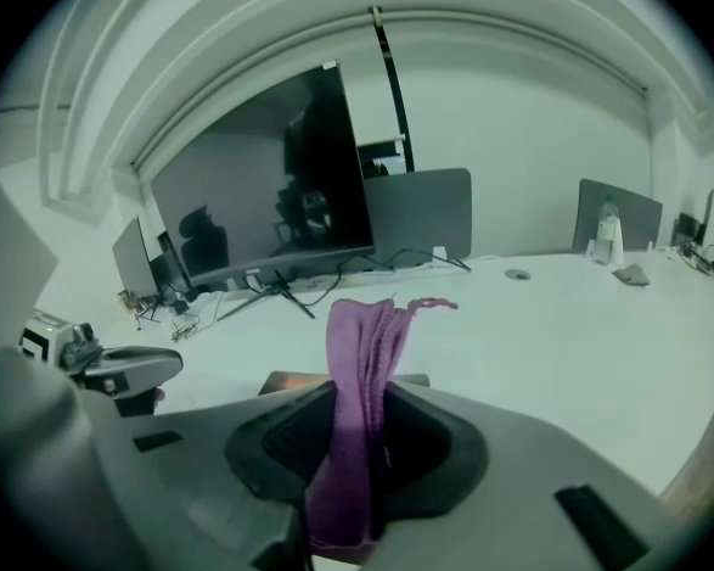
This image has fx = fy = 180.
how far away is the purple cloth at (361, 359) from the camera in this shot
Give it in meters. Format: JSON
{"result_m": 0.105}
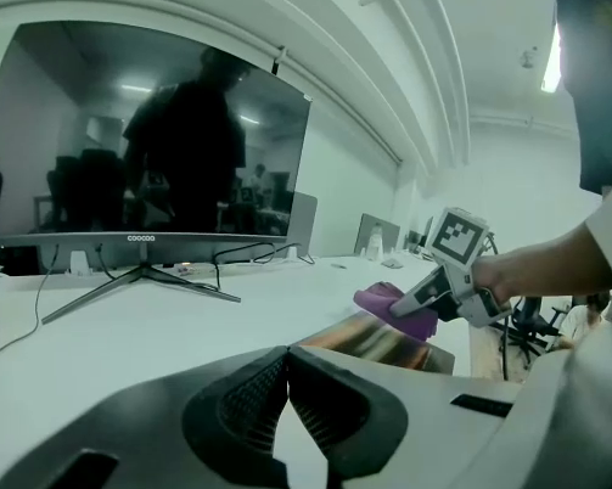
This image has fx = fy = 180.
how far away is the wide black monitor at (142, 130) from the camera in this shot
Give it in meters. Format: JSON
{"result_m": 0.187}
